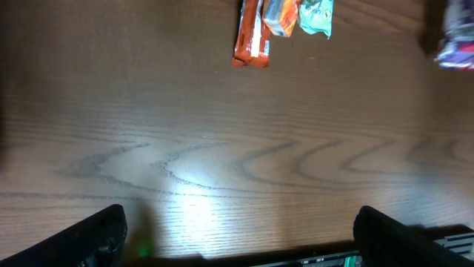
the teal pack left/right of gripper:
Right.
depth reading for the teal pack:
30.0 centimeters.
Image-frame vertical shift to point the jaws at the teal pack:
Up.
